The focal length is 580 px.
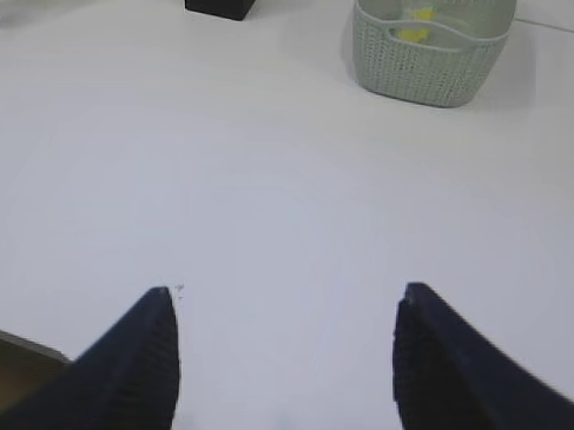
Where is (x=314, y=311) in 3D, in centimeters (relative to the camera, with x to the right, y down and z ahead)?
(2.0, 7.1, 43.2)

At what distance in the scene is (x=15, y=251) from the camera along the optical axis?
0.453 meters

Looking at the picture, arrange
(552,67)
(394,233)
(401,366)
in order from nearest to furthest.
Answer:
(401,366)
(394,233)
(552,67)

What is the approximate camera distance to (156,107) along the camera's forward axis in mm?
570

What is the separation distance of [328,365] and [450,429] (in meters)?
0.325

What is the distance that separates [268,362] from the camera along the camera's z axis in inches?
15.97

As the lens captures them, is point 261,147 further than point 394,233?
Yes

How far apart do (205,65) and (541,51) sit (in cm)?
38.8

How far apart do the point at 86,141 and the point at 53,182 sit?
2.12 inches

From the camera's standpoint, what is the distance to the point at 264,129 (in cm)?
55.8

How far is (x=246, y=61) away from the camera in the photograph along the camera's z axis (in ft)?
2.053

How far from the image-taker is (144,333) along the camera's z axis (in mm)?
96

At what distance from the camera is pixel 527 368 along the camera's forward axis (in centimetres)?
41.3

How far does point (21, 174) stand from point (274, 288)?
245 mm

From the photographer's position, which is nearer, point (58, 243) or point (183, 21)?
point (58, 243)

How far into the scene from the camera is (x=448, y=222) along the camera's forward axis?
49.4cm

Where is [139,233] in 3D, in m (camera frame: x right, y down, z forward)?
(-0.119, 0.015, 0.470)

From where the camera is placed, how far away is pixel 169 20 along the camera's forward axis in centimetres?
67.1

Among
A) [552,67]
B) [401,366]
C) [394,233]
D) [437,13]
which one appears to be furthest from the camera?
[437,13]

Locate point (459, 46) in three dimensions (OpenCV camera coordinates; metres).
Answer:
(0.160, -0.157, 0.532)

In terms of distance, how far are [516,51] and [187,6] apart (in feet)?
1.282

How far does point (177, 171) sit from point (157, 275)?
110mm

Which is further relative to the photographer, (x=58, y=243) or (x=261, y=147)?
(x=261, y=147)
